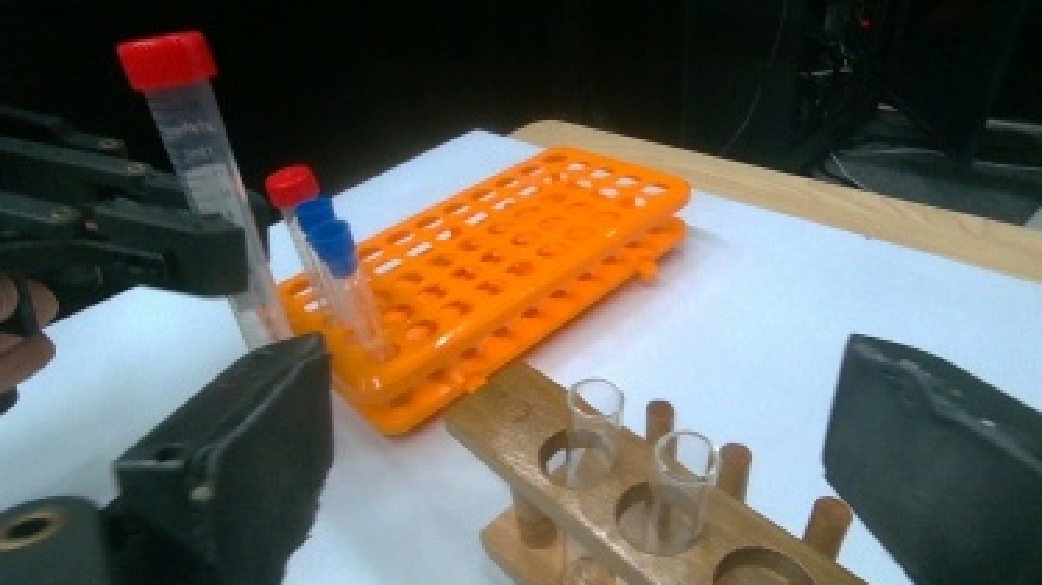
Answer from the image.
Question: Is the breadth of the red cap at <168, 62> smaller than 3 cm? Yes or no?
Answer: Yes

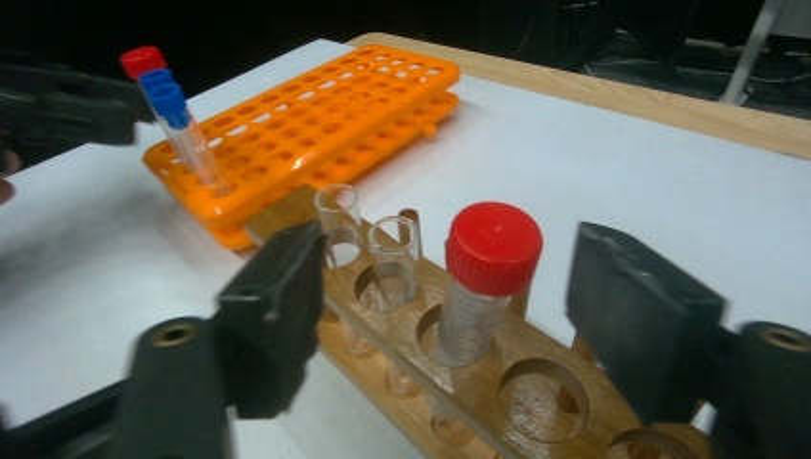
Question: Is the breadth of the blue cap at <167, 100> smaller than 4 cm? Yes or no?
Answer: Yes

